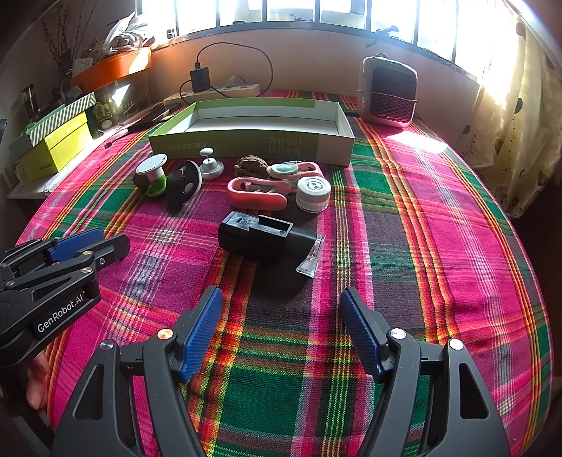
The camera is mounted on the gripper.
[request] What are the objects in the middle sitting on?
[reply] They're on a table covered with a multicoloured plaid cloth.
[request] Can you estimate how wide the item at pixel 313,193 actually is?
[reply] 26 mm
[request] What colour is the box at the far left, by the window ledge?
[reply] Yellow
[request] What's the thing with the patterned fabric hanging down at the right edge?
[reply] It's a curtain with a leafy print.
